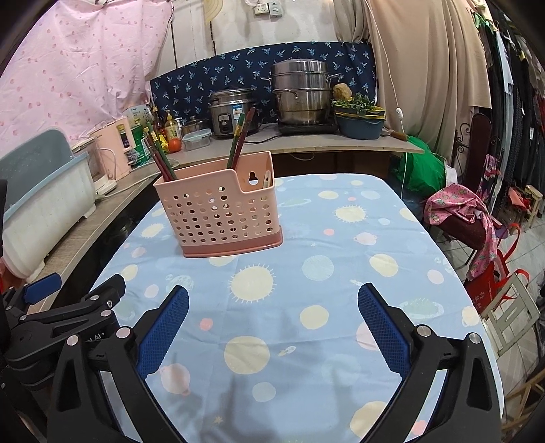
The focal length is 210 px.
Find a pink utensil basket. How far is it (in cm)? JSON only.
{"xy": [220, 211], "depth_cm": 31.1}
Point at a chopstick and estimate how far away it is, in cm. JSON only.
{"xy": [252, 109], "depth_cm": 28.0}
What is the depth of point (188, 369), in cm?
19.5
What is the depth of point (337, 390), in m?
0.16
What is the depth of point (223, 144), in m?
0.90
